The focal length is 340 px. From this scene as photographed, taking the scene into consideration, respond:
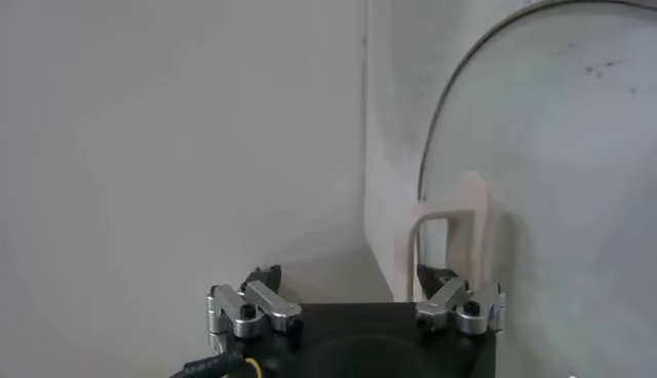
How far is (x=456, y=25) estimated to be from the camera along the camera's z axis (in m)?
0.26

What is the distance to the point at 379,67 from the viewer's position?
1.603ft

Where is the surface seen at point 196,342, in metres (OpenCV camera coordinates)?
(-0.292, 0.324, 0.723)

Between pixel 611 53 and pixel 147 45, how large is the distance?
59.8 cm

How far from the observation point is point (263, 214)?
643mm

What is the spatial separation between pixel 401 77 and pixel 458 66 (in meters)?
0.14

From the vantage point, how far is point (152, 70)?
547mm

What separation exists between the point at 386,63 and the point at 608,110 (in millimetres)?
345

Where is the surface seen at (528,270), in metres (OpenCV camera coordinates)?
(0.112, 0.045, 0.191)

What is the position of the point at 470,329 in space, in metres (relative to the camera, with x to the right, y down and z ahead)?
(0.063, 0.062, 0.151)

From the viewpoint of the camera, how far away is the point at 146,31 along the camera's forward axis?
0.53m

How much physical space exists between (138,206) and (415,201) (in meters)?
0.51

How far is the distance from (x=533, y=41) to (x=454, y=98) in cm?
9.1

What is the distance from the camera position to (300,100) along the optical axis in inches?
22.99

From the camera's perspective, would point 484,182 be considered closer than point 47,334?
Yes

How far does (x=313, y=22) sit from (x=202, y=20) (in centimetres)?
17.6

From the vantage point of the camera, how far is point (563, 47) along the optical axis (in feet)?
0.52

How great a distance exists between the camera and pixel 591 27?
0.471ft

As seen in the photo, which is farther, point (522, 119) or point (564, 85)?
point (522, 119)

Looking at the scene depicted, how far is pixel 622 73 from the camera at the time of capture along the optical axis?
0.431 ft

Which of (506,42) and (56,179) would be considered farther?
(56,179)

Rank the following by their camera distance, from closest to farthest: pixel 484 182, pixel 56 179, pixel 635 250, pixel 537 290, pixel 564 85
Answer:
pixel 635 250 < pixel 564 85 < pixel 537 290 < pixel 484 182 < pixel 56 179

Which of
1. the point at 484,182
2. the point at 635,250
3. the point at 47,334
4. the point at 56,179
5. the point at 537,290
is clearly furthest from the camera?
the point at 47,334
